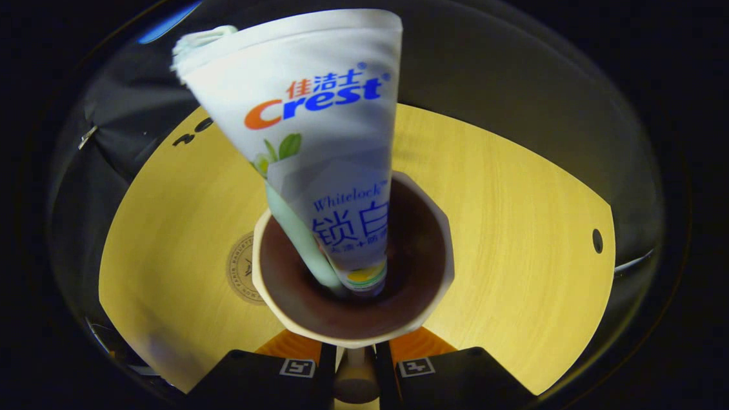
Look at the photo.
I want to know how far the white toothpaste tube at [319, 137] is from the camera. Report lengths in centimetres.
Its depth is about 4.6 cm.
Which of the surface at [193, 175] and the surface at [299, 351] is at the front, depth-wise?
The surface at [299, 351], it seems.
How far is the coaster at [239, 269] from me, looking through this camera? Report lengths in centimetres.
It's 19.7 cm away.
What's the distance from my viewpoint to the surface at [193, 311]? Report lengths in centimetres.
It's 16.3 cm away.
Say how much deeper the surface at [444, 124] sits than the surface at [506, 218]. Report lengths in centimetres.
8.3 cm behind.
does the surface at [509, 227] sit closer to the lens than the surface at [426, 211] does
Nope
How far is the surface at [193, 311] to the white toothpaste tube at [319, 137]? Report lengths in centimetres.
Looks like 29.5 cm.
